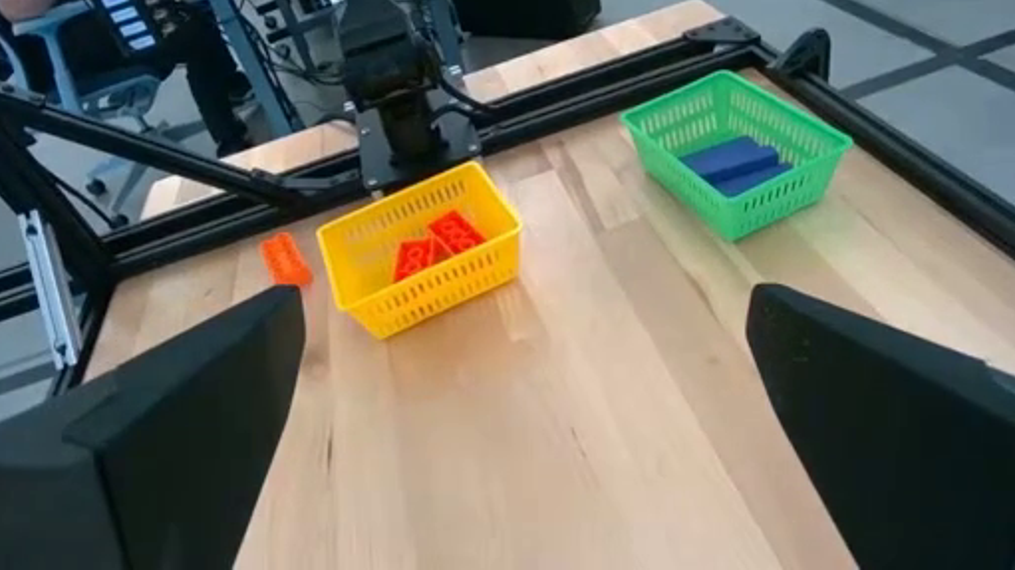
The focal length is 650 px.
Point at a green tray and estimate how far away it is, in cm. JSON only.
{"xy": [720, 110], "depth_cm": 59.4}
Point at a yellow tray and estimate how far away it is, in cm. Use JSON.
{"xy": [388, 304], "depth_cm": 48.7}
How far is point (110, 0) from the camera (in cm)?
176.4
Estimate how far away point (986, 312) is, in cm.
40.1
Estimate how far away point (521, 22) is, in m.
2.73
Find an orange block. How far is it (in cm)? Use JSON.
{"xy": [283, 259], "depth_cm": 60.4}
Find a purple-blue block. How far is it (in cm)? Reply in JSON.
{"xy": [733, 159], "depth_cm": 53.8}
